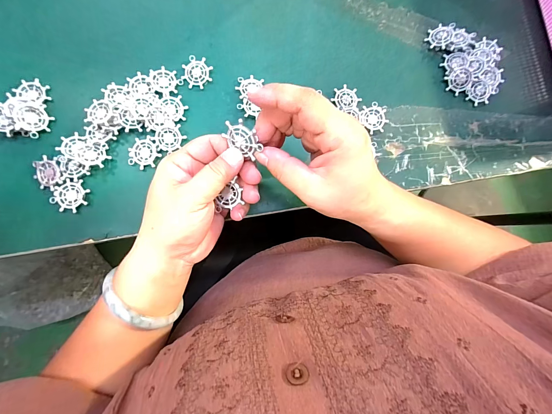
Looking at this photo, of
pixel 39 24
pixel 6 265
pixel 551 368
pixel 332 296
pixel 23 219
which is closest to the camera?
pixel 551 368

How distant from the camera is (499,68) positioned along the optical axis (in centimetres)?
30.8

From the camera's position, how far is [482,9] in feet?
1.06

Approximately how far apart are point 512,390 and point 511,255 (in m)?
0.14

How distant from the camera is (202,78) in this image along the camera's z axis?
0.944 feet

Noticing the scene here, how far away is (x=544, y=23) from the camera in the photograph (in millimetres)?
319

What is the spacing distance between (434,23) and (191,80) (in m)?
0.29

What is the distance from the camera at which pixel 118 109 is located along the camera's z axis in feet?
0.89

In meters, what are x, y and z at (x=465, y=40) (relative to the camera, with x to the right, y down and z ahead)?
(0.212, -0.187, 0.301)

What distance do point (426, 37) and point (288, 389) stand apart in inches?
14.94

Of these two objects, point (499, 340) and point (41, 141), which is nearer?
point (499, 340)

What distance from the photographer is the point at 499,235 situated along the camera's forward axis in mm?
249

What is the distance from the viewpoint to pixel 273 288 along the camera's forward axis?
27.0 centimetres

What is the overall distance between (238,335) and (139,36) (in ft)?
1.06

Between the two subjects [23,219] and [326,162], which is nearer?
[326,162]

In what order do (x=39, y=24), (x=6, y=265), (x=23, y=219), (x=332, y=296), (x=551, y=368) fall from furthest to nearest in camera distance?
(x=6, y=265) > (x=39, y=24) > (x=23, y=219) > (x=332, y=296) > (x=551, y=368)

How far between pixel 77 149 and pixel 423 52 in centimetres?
39.0

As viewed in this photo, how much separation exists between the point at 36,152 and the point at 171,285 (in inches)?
8.03

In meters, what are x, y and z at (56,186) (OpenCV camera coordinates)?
(-0.214, -0.020, 0.262)

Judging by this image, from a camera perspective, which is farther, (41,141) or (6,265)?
(6,265)

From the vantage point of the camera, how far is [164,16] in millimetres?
299

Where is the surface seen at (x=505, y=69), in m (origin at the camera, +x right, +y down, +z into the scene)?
(0.264, -0.158, 0.310)

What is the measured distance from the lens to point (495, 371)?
13.6 centimetres
